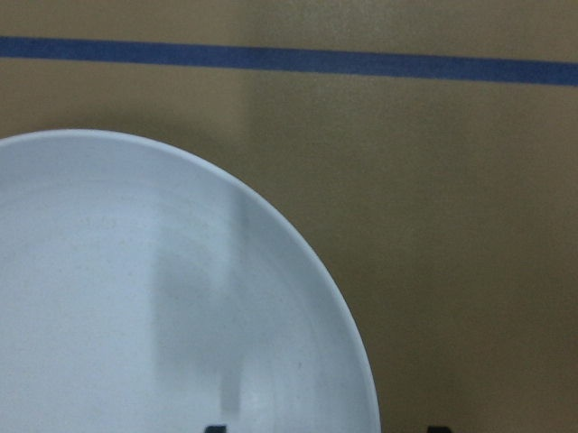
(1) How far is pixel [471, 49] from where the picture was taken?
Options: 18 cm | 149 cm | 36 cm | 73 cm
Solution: 18 cm
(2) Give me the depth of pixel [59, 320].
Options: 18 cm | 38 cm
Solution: 18 cm
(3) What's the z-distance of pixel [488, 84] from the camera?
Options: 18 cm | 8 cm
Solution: 18 cm
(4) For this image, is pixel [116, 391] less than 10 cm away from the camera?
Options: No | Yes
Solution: No
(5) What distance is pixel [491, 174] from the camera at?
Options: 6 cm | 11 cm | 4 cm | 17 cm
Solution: 17 cm
